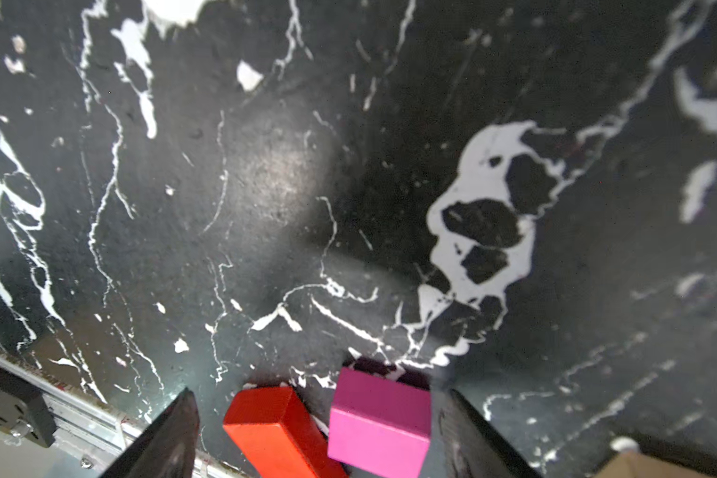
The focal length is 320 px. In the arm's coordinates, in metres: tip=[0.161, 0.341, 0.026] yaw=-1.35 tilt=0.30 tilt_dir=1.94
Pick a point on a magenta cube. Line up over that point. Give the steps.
Magenta cube: pixel (379, 437)
Where the gripper would land: (334, 367)
Offset right in the picture ~ 0.018 m
Offset up in the picture ~ -0.011 m
Picture right, in the arm's axes = (cos(yaw), sin(yaw)) = (cos(-1.35), sin(-1.35)) = (0.219, -0.976)
Picture up, in the arm's axes = (-sin(yaw), cos(yaw)) = (0.976, 0.219)
Move = offset right * picture right + offset up * picture up = 0.018 * (0.219, -0.976) + (-0.011) * (0.976, 0.219) = (-0.007, -0.020) m
New position = tip + move = (0.161, 0.341) + (-0.007, -0.020) = (0.154, 0.321) m
Length of the move = sqrt((-0.007)**2 + (-0.020)**2) = 0.021 m
Lined up before the move (within 0.02 m)? 0.021 >= 0.02, so no
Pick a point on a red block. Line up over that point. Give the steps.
Red block: pixel (269, 425)
Where the gripper would land: (334, 367)
Offset right in the picture ~ -0.021 m
Offset up in the picture ~ -0.024 m
Picture right, in the arm's axes = (cos(yaw), sin(yaw)) = (cos(-1.35), sin(-1.35)) = (0.219, -0.976)
Picture up, in the arm's axes = (-sin(yaw), cos(yaw)) = (0.976, 0.219)
Move = offset right * picture right + offset up * picture up = -0.021 * (0.219, -0.976) + (-0.024) * (0.976, 0.219) = (-0.028, 0.015) m
New position = tip + move = (0.161, 0.341) + (-0.028, 0.015) = (0.133, 0.356) m
Length of the move = sqrt((-0.028)**2 + 0.015**2) = 0.032 m
Lined up before the move (within 0.02 m)? 0.032 >= 0.02, so no
